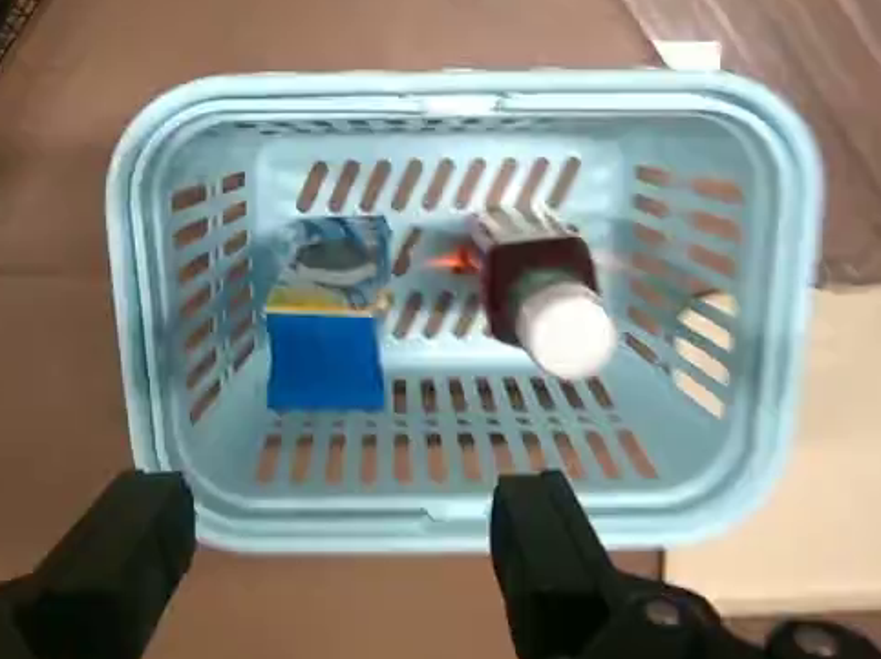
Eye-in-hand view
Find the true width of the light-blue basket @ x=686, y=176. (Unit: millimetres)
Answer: 319 millimetres
